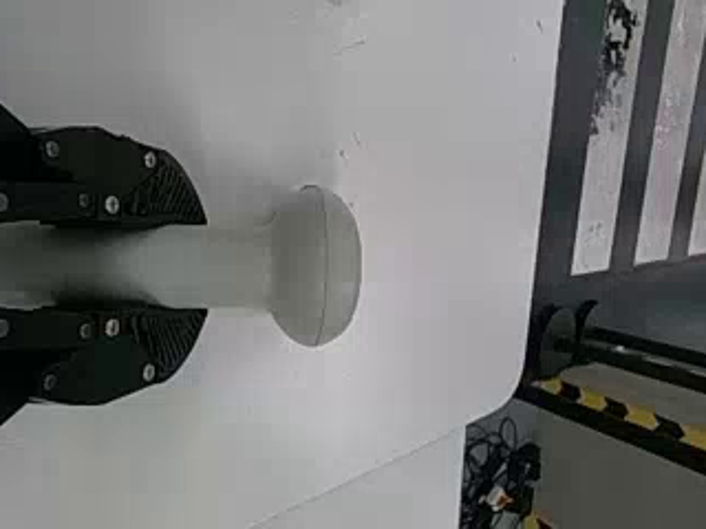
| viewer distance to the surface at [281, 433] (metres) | 0.3 |
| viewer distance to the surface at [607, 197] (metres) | 2.2 |
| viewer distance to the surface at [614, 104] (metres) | 2.1 |
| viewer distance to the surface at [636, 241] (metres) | 2.6 |
